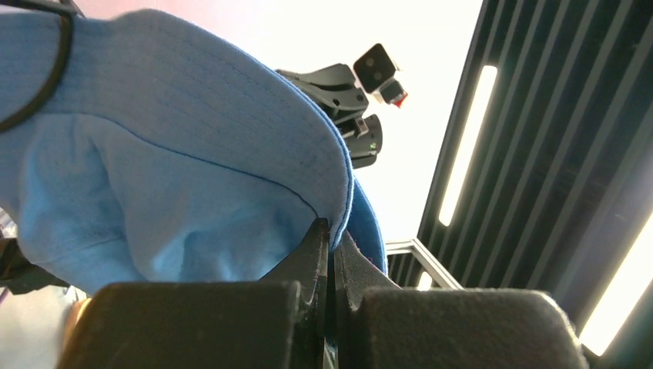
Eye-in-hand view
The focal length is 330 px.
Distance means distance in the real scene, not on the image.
distance the point at x=584, y=314 to the point at x=81, y=249 - 2332mm
closer to viewer the point at x=81, y=249 vs the point at x=369, y=21 - The point at x=81, y=249
the point at x=584, y=314 behind the point at x=88, y=224 (depth) - 1643mm
the point at x=615, y=137 → the point at x=376, y=141 length - 1857mm
the point at x=376, y=141 z-depth - 430mm
the point at x=15, y=197 depth (from camera) - 161mm
